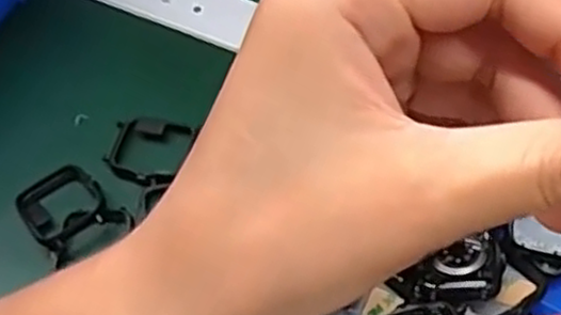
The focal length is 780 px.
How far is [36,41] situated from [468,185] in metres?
0.51

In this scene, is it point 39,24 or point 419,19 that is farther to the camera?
point 39,24

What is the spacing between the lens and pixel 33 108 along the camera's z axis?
622 millimetres

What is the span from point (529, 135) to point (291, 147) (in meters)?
0.05

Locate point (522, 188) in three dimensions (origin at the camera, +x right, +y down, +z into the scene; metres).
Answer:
(0.046, 0.006, 0.145)

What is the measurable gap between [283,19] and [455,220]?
2.02 inches

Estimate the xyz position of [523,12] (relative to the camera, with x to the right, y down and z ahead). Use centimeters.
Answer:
(4.9, -2.9, 15.5)

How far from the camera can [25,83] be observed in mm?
605

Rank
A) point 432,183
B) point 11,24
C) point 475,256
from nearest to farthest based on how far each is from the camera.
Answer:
point 432,183 < point 475,256 < point 11,24

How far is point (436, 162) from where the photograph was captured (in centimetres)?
14.7

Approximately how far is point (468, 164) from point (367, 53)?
30 mm

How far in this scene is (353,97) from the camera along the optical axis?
0.15m

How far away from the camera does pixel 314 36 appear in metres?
0.15

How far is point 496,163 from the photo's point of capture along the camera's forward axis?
146 millimetres

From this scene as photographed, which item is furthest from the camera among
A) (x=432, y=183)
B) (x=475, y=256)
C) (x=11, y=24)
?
(x=11, y=24)

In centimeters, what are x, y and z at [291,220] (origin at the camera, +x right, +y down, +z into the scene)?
(0.2, 1.2, 14.8)

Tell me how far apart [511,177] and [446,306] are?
0.19 meters

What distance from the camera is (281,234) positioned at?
149 millimetres

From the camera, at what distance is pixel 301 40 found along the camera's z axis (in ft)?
0.50

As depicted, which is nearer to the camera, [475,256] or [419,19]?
[419,19]

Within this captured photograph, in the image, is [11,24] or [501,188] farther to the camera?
[11,24]

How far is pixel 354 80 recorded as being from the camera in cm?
15.1
